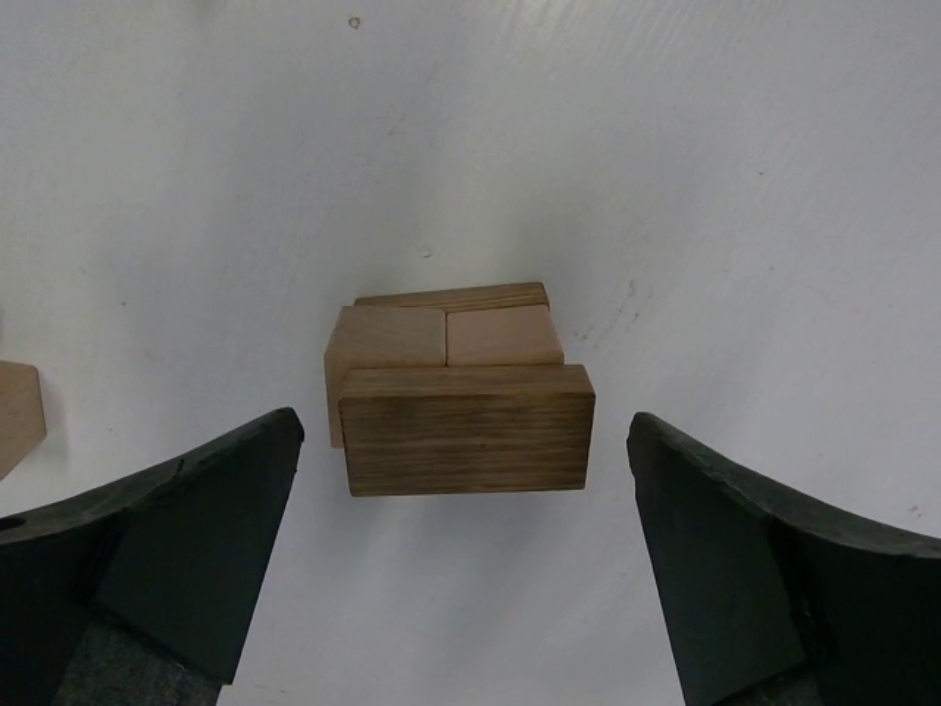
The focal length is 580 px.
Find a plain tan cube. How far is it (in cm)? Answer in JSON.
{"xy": [497, 337], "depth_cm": 15.4}
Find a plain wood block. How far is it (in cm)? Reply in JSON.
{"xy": [433, 430], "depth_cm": 13.6}
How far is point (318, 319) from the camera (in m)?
0.185
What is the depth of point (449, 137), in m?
0.160
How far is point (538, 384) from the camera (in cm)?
13.7
